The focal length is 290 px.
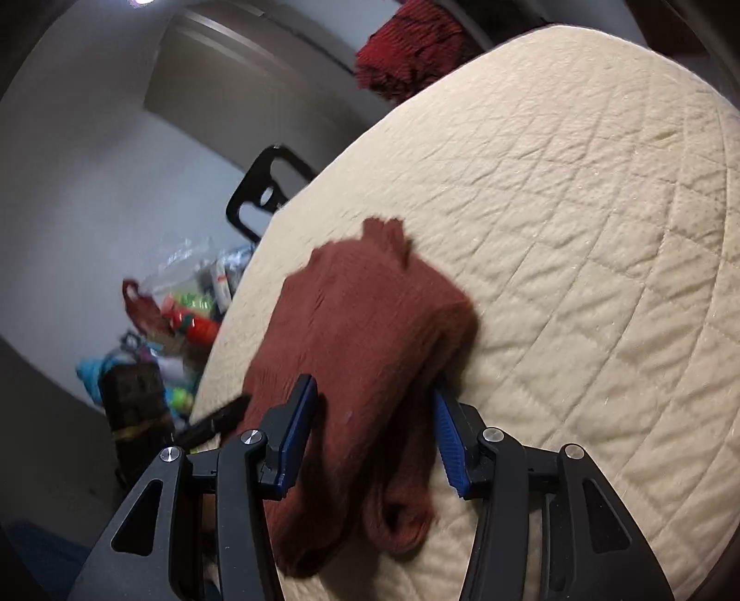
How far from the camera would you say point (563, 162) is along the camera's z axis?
12.1 cm

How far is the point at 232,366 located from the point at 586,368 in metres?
0.451

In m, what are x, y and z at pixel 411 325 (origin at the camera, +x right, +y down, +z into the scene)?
(0.017, 0.005, 0.105)

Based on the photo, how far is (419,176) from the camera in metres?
0.246

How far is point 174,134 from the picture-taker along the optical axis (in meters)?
0.958

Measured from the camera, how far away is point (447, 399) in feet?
0.316

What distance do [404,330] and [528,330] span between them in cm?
5.3

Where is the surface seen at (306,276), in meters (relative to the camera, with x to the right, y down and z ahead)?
(-0.048, -0.028, 0.219)

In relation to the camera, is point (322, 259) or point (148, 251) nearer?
point (322, 259)

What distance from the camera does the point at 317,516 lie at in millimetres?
90

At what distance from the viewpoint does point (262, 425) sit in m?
0.085

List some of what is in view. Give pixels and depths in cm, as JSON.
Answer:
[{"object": "cover", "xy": [578, 231], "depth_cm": 10.1}, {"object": "garment", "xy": [370, 314], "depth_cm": 12.2}]

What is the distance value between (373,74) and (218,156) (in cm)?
85.3

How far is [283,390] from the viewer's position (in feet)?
0.484

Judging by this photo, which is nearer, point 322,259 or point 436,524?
point 436,524

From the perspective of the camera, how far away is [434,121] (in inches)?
11.47

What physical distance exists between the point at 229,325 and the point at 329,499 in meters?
0.564

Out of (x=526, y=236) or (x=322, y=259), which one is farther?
(x=322, y=259)
